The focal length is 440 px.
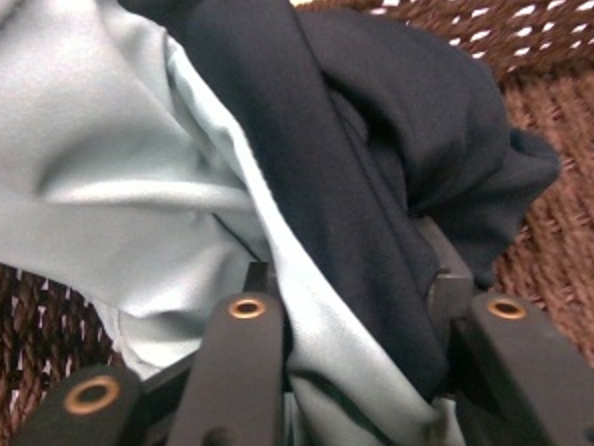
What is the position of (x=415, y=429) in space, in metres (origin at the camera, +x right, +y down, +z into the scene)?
(0.019, 0.034, 0.071)

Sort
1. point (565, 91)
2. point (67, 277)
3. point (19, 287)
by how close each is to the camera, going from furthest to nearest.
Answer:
point (565, 91) → point (19, 287) → point (67, 277)

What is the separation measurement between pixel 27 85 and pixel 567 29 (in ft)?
0.676

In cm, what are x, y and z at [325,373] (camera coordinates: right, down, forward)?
(0.5, 2.5, 7.2)

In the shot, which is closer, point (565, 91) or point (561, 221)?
point (561, 221)

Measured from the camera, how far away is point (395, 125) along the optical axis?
84 mm

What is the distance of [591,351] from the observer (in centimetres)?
15.0

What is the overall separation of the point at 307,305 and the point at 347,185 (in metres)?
0.022

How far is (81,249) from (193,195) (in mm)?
24

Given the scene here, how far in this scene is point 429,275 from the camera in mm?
80

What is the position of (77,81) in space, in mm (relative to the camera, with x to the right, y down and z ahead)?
(-37, -24, 73)

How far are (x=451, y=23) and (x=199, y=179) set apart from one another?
140mm

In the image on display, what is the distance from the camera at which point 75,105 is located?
0.074m

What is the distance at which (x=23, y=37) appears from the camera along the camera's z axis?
0.072m

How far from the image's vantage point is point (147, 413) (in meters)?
0.061

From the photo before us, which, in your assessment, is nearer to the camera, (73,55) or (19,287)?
(73,55)

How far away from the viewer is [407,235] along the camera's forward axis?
8.1 cm

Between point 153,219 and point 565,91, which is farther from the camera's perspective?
point 565,91

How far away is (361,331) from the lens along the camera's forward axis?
7.1 cm

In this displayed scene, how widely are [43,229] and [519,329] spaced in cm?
8.4

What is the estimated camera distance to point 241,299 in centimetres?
7.5

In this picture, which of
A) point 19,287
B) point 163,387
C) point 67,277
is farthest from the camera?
point 19,287

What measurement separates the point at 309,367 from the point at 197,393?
23 millimetres
